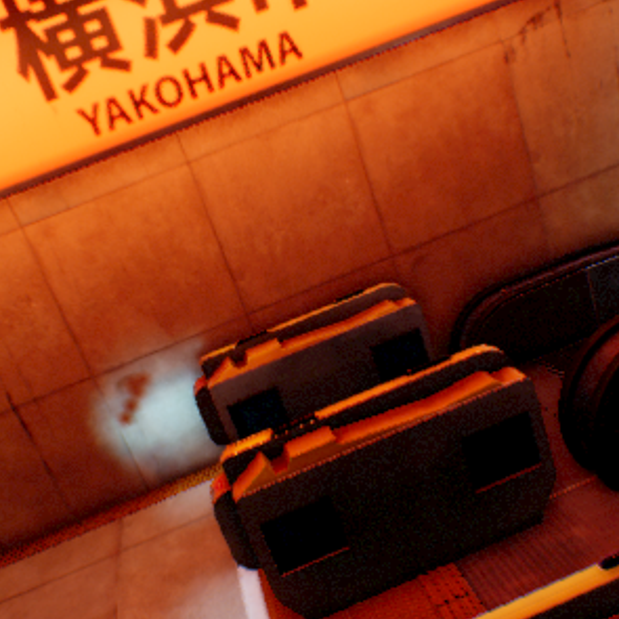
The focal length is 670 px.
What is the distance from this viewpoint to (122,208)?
5.75 m

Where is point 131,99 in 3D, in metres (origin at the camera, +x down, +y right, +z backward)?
(-1.70, -1.46, -5.35)

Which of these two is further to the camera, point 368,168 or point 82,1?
point 368,168

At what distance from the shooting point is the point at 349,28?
561 centimetres

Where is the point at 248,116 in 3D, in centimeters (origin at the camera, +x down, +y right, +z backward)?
(-167, -55, -579)

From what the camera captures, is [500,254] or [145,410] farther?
[500,254]

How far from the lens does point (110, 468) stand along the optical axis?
636 cm

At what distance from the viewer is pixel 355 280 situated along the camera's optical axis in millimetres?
6424

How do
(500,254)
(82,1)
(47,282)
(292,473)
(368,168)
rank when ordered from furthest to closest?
(500,254)
(368,168)
(47,282)
(82,1)
(292,473)

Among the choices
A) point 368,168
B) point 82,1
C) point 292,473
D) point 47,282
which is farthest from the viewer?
point 368,168

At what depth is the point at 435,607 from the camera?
164 inches

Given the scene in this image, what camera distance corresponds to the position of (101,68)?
5.23 m

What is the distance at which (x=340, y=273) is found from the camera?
6371 mm

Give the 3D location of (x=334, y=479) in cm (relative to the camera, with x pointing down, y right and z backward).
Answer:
(104, 14, -412)

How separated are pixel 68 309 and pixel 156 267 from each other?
2.85 ft

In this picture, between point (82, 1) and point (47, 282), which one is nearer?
point (82, 1)

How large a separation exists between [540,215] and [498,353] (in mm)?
2800

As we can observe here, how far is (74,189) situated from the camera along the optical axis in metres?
5.61

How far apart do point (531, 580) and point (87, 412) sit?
4.02 meters

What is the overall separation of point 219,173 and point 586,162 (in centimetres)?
355

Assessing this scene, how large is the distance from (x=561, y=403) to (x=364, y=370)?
1.74m

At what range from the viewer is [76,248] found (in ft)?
18.8

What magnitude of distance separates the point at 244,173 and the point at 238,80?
31.2 inches
